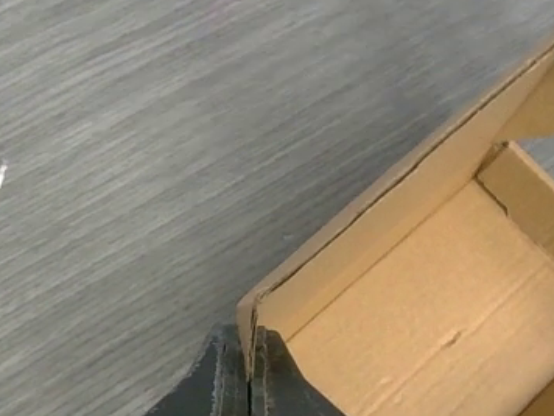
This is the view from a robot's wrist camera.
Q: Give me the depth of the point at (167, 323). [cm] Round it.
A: 23 cm
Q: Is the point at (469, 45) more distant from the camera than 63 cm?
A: no
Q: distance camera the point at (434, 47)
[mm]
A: 278 mm
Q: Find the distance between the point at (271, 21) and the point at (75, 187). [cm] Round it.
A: 11 cm
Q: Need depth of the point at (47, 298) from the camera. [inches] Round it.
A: 9 in
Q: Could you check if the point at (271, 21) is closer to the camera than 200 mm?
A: no
